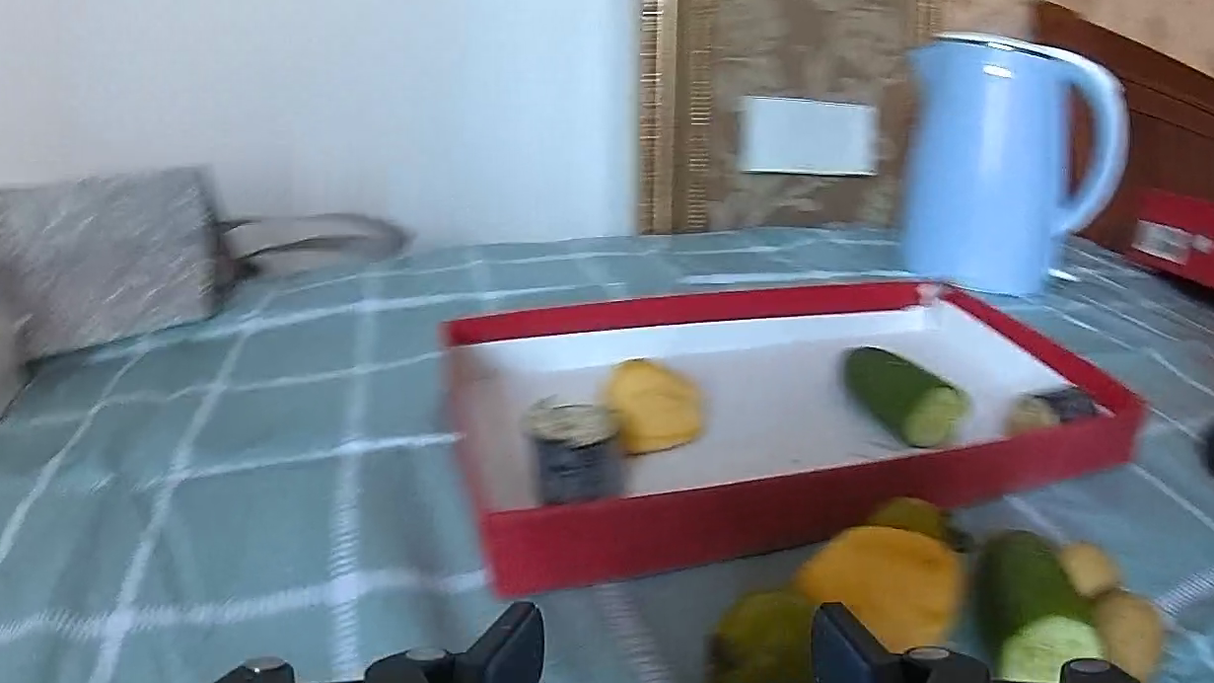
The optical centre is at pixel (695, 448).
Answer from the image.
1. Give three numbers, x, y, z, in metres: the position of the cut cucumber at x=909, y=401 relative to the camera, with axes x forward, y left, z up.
(0.320, -0.104, 0.019)
